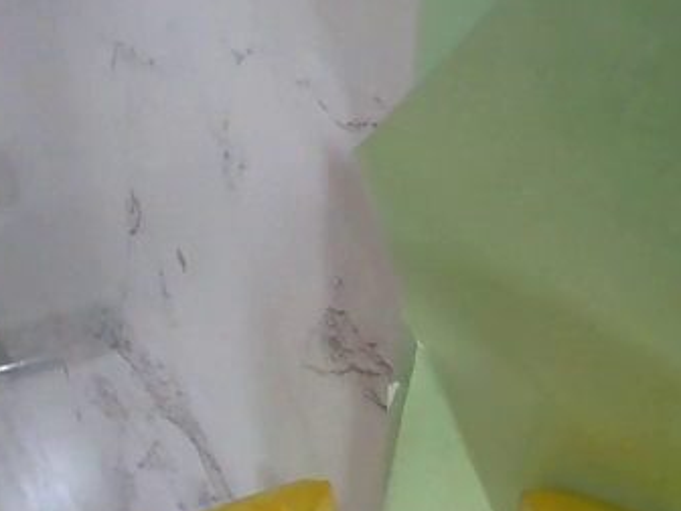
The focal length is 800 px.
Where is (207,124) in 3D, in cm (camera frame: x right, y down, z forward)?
(-2.4, -2.4, 14.9)

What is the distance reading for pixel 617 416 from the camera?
0.254 ft

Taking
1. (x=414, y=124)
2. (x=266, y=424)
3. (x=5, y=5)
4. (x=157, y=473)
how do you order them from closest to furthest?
(x=414, y=124) → (x=266, y=424) → (x=157, y=473) → (x=5, y=5)

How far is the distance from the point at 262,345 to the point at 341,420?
2.6 cm

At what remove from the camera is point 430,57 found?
91 millimetres

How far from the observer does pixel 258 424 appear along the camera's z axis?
6.35 inches

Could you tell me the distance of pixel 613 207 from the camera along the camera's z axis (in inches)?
2.77

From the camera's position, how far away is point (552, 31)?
71 millimetres

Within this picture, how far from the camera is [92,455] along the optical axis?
11.34 inches

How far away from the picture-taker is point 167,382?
0.202 meters

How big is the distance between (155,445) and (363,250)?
0.129 m

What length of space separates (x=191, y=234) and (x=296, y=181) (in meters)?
0.047

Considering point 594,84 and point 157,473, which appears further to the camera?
point 157,473

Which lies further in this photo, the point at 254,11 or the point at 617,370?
the point at 254,11

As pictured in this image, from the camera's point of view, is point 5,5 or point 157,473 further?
point 5,5

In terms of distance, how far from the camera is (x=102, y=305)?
23.4 cm

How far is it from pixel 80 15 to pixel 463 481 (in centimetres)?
14.8

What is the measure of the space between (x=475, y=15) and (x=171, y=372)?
0.138 meters

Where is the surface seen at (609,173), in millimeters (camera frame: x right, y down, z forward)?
(24, -7, 70)

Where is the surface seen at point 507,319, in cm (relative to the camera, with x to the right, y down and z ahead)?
(1.8, 0.7, 8.5)

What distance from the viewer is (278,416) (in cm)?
15.2

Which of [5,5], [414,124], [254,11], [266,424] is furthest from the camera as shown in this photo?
[5,5]
